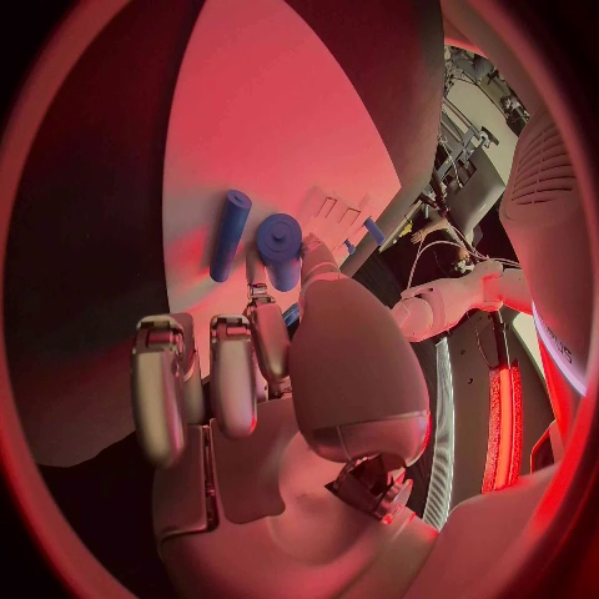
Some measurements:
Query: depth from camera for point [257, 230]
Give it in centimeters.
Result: 12.0 cm.
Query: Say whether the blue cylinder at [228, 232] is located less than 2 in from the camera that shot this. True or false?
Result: False.
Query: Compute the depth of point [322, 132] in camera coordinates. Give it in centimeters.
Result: 8.8 cm.
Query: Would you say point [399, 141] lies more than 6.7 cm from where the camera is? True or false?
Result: True.
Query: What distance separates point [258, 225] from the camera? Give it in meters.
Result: 0.116 m.
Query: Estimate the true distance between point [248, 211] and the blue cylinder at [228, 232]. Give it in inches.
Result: 0.6 in.
